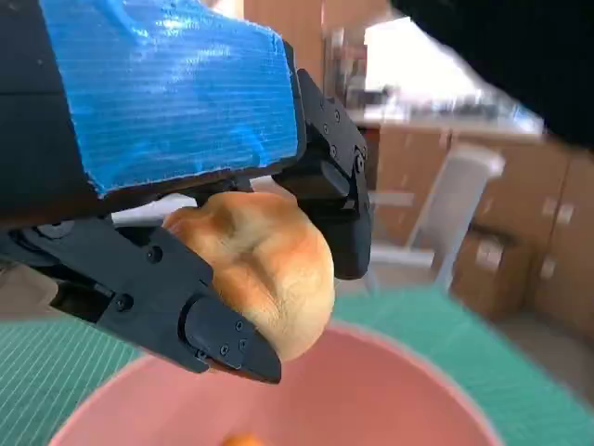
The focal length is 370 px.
Input: How far off is the spot at pixel (390, 228) from whoever took this picture (meters)?
Output: 2.58
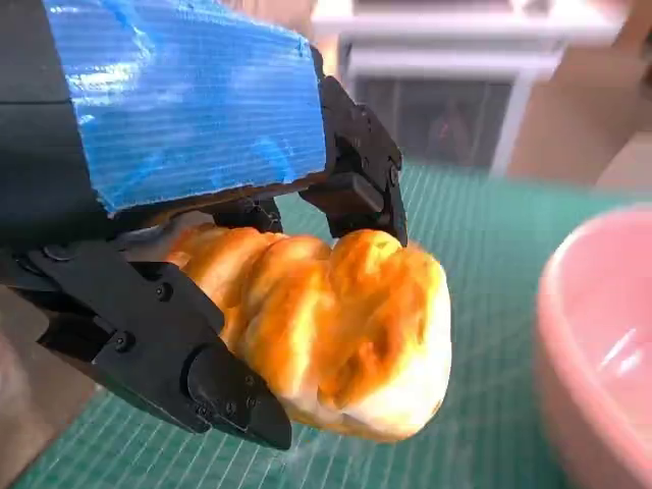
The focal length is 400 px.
Input: How far off is the spot at pixel (616, 365) from whoever took this picture (meters)?
Output: 0.23
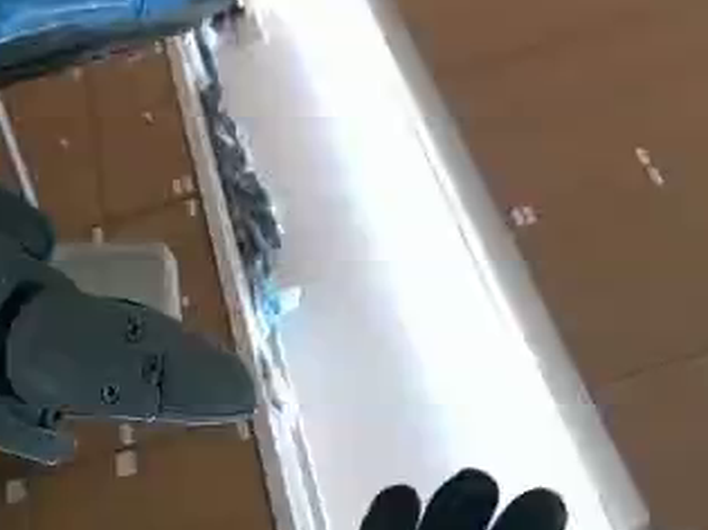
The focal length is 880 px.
Input: How far off is the spot at pixel (268, 124) from whoever took this picture (meters)?
Output: 2.93
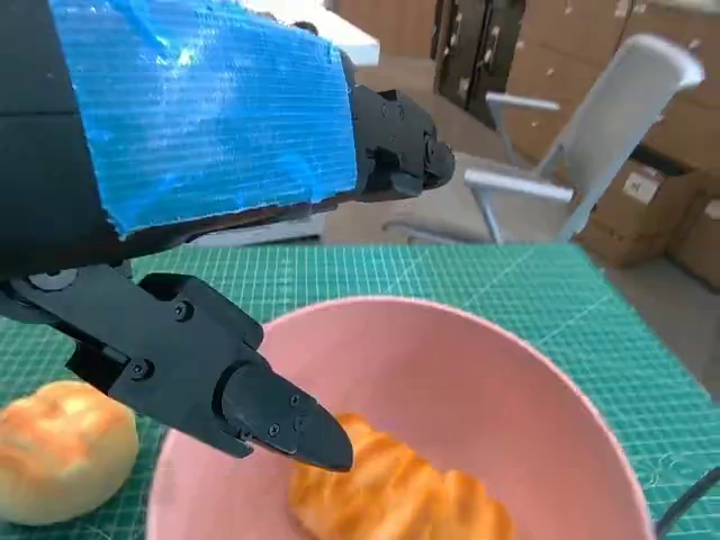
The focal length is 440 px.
Input: How far off is the spot at pixel (252, 497) from whoever took this picture (meters)?
Output: 0.22
